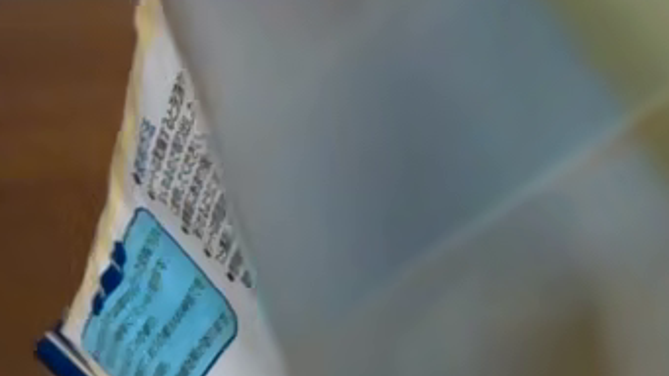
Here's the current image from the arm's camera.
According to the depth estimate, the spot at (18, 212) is 46.9cm from the camera.
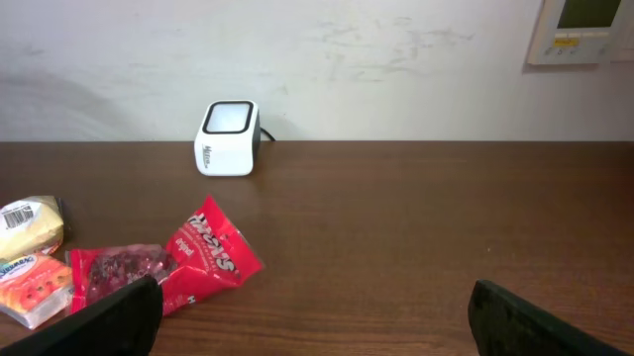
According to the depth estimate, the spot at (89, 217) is 42.2cm from the camera.
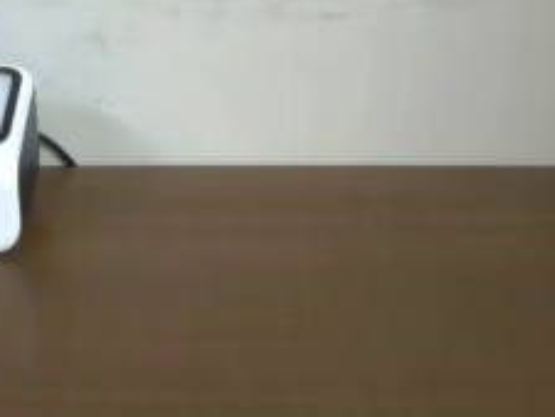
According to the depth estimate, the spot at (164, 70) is 59.7cm from the camera.
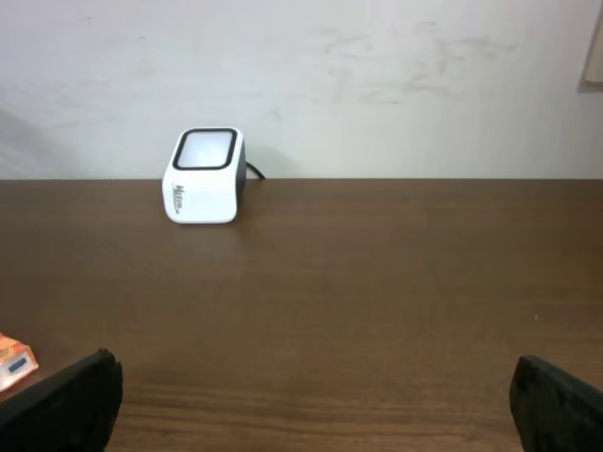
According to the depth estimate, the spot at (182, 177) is 49.2cm from the camera.
